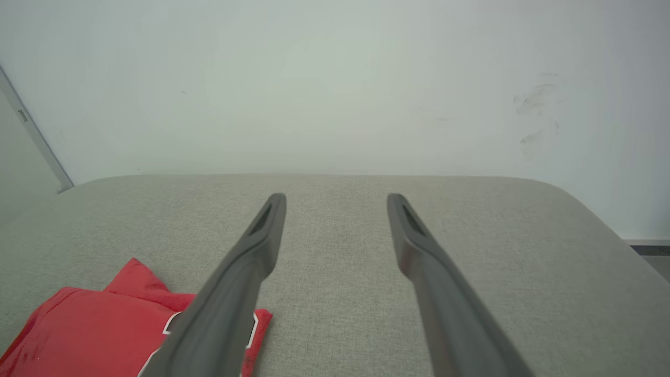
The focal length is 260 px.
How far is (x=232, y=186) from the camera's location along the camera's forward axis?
513 millimetres

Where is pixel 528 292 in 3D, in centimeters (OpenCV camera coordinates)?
(21.1, 11.6, 26.7)

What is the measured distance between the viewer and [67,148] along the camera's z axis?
2.706ft

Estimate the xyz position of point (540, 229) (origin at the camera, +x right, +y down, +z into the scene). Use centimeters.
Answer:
(29.0, 6.1, 34.8)

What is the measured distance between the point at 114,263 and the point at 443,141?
26.49 inches

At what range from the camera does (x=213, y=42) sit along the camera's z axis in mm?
584

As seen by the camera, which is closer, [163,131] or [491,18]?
[491,18]

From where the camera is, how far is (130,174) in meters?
0.832

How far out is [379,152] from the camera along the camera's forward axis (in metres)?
0.665

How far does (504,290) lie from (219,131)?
70.8 centimetres

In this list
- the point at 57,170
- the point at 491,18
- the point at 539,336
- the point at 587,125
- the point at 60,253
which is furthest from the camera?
the point at 57,170

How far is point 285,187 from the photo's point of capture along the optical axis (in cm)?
49.1

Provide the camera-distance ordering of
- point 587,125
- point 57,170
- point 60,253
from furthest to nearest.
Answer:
point 57,170
point 587,125
point 60,253

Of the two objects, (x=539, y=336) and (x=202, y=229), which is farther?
(x=202, y=229)

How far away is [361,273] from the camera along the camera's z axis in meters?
0.296

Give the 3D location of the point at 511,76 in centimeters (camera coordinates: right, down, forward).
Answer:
(38.2, -23.4, 53.4)

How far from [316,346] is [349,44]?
1.817ft

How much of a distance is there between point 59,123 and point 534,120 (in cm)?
135.3

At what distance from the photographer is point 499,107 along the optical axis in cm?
56.8

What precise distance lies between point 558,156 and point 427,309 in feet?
2.469

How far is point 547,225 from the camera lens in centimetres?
35.4

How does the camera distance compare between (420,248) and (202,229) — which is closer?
(420,248)

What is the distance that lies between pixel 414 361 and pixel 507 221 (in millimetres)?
254
